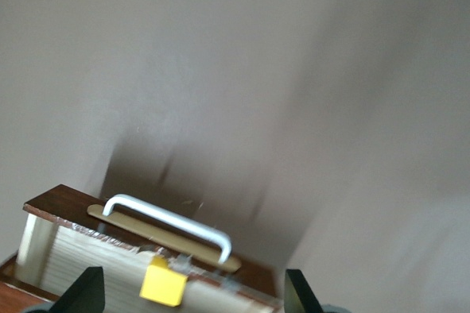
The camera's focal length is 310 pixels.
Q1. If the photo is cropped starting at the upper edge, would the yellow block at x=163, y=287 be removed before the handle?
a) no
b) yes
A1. a

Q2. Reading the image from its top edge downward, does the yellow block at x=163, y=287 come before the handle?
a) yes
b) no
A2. b

